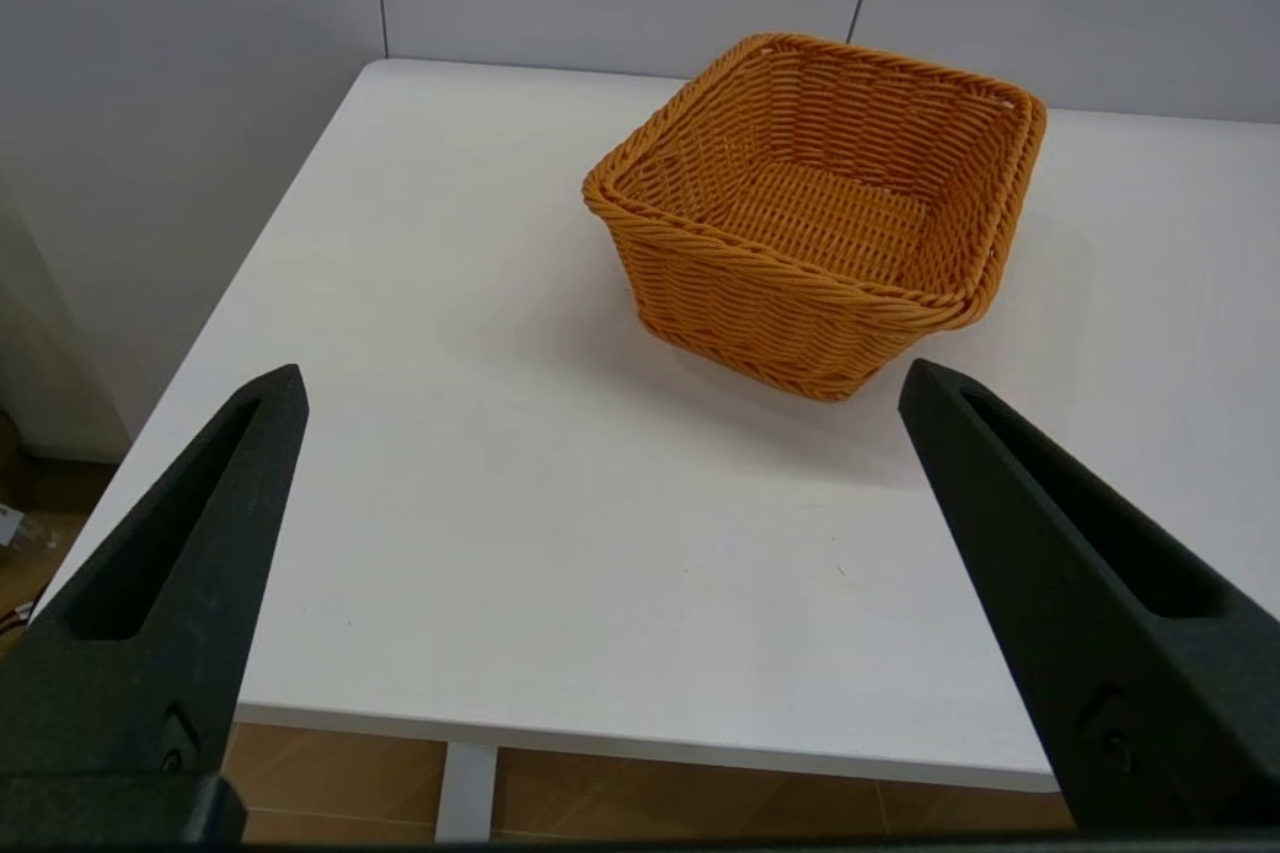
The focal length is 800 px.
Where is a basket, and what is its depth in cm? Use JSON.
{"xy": [805, 199], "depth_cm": 53.8}
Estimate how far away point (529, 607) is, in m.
0.318
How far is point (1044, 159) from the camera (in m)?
0.624
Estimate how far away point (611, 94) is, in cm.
66.6
